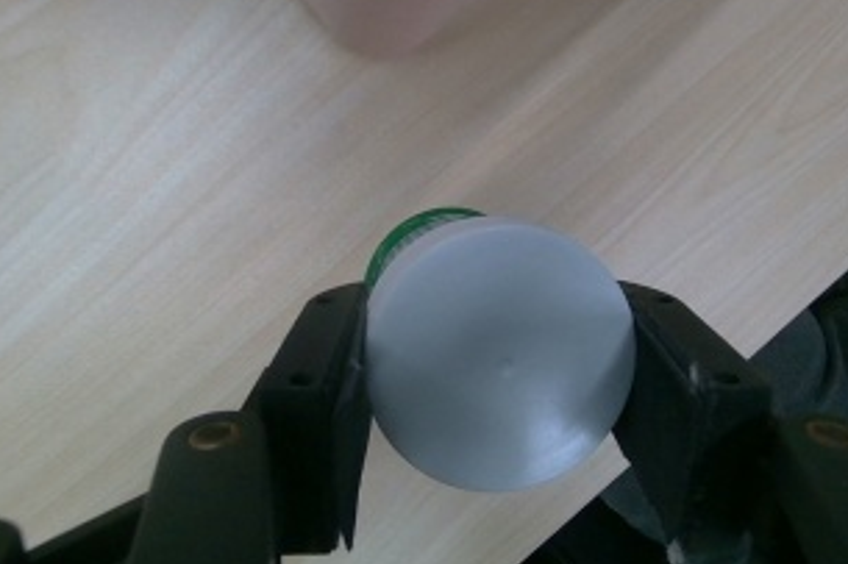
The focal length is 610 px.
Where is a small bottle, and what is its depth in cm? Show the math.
Position in the image: (499, 318)
Endpoints: (494, 490), (505, 218)
Apparent span = sqrt((505 - 494)^2 + (490 - 218)^2) = 272 px
Real span: about 4.0 cm
Distance = focal length * real span / apparent span = 610 * 4.0 / 272 = 9.0 cm
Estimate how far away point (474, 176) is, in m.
0.218
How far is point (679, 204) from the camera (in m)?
0.236
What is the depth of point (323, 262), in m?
0.214
